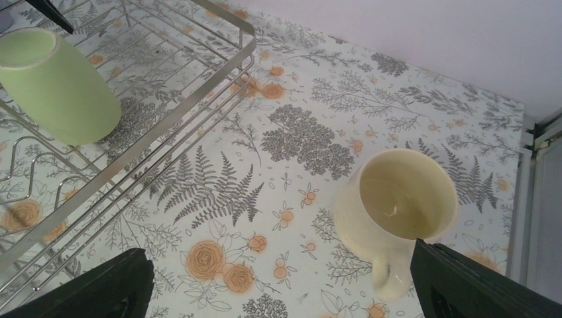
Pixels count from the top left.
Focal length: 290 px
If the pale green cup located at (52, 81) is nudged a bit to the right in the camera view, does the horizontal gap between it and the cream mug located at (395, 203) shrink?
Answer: Yes
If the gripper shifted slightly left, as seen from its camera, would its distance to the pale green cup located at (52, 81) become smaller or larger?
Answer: Smaller
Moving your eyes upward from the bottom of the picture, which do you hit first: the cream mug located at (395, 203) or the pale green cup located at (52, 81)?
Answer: The cream mug
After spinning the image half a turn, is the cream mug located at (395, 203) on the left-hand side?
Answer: Yes
